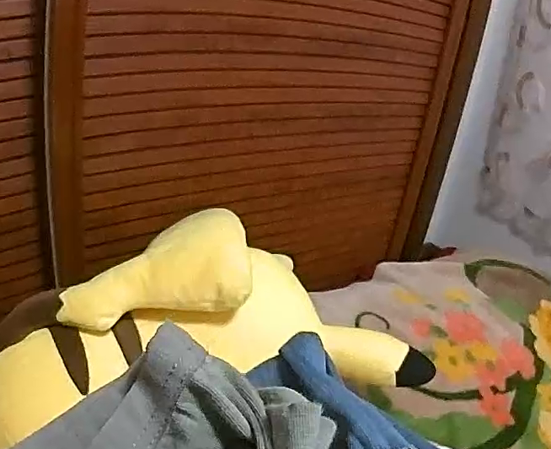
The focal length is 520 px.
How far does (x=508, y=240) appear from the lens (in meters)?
1.932

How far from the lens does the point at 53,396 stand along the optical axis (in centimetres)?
41.6

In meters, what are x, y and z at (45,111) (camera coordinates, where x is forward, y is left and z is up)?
(0.598, 0.279, 0.148)

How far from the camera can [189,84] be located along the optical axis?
2.288 ft

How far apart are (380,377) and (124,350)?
259mm

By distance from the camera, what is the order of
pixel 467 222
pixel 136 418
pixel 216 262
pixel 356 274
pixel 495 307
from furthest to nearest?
pixel 467 222 > pixel 356 274 > pixel 495 307 > pixel 216 262 > pixel 136 418

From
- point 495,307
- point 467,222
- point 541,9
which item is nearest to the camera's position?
point 495,307

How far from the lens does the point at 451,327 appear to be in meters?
0.840

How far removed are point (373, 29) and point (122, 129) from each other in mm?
451

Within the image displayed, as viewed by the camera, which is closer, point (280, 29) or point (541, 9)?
point (280, 29)

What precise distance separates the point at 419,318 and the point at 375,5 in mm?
531

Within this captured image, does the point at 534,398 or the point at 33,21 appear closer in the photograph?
the point at 33,21

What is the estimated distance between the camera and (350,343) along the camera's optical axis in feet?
1.727

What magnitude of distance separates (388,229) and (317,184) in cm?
27.6

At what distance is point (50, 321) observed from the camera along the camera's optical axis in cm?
44.8

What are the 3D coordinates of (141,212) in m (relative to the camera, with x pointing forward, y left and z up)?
(0.743, 0.192, 0.021)

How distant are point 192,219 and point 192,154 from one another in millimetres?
233

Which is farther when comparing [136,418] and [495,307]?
[495,307]

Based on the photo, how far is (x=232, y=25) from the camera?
0.694 m

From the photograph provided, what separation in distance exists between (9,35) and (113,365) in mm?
406

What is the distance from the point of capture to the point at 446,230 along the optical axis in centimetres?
213.6

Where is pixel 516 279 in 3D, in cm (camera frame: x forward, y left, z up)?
(104.5, -51.7, -10.2)

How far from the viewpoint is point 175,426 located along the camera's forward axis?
0.456 ft
